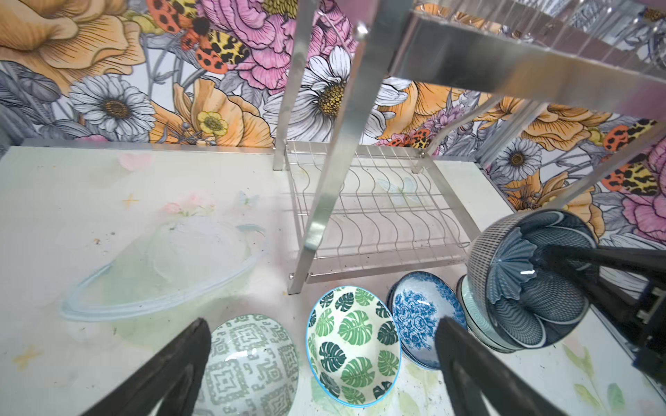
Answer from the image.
Q1. For point column 350, row 363 and point column 515, row 266, which is farther from the camera?
A1. point column 350, row 363

Q2. Need the camera-distance difference: point column 431, row 71 minus point column 189, row 395. I need it in cm.
A2. 6.2

Q3. Pick the farther one: point column 404, row 128 or point column 242, row 231.
A3. point column 404, row 128

Q4. how far is it point column 404, row 128 to point column 505, row 268
I need it in cm.
A4. 48.9

Q5. If I'm looking through this camera, how far away is point column 505, row 268? I need it in cm.
A5. 23.5

